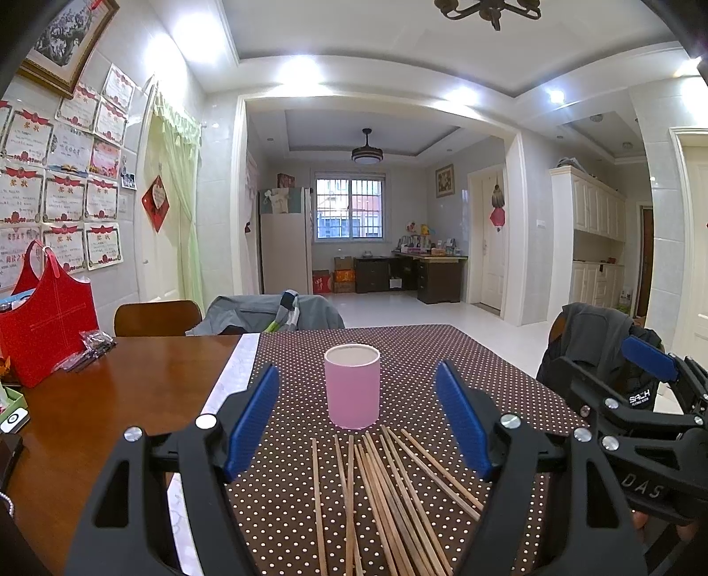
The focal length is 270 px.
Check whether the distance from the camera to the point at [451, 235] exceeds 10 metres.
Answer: No
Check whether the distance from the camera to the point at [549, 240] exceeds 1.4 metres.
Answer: Yes
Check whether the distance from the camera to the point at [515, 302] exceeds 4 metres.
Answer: No
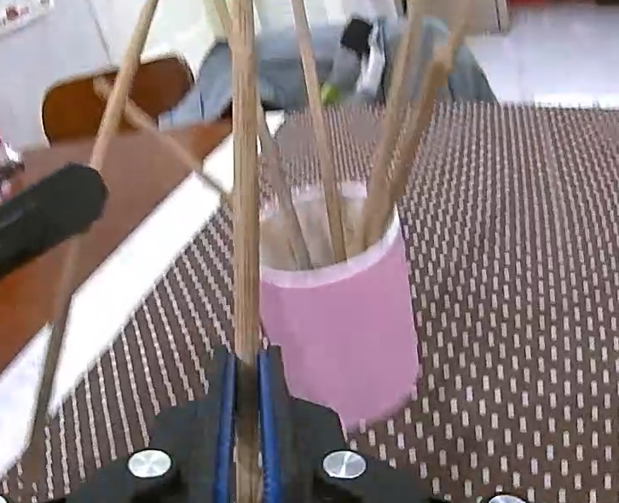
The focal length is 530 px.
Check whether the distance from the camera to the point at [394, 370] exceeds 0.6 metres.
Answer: No
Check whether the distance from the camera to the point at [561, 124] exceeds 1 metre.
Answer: No
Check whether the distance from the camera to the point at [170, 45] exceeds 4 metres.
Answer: No
